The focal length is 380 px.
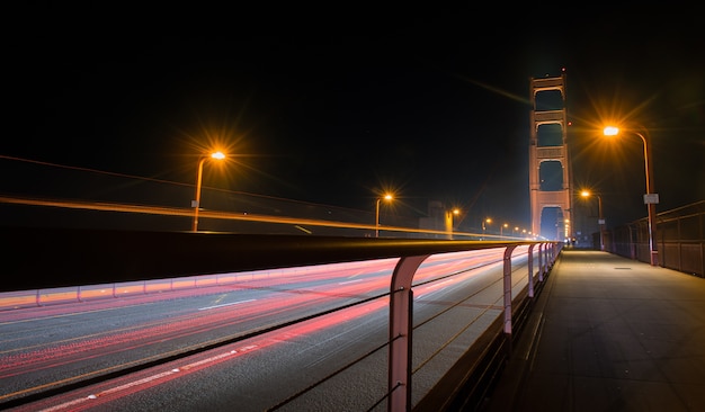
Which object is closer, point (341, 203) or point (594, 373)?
point (594, 373)

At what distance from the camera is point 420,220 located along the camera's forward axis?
46656 millimetres

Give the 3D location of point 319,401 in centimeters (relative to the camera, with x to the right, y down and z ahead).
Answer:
(-27, 161, 316)

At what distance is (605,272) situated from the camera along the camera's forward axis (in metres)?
12.4

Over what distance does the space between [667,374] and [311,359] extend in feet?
10.6

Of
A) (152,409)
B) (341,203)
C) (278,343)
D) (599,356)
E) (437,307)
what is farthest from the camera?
(341,203)

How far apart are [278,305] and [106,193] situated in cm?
1251

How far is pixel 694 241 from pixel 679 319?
324 inches

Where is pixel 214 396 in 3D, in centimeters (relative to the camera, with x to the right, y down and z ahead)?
(-114, 158, 318)

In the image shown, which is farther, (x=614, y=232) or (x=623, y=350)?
(x=614, y=232)

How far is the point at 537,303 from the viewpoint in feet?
21.0

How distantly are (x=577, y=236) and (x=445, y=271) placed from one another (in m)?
63.9

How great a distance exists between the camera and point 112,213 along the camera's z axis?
15742 millimetres

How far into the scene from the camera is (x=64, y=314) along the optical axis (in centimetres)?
686

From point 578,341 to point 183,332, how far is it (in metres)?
4.92

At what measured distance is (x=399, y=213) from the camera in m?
47.8

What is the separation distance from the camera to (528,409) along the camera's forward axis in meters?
2.70

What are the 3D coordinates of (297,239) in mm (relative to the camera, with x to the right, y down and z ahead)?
(-157, 96, 1104)

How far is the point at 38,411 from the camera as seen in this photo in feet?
9.53

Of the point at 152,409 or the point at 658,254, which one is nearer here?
the point at 152,409

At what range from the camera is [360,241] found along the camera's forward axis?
1.34m

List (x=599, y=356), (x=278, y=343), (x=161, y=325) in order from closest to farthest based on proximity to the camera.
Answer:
1. (x=599, y=356)
2. (x=278, y=343)
3. (x=161, y=325)

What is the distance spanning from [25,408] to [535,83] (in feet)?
260
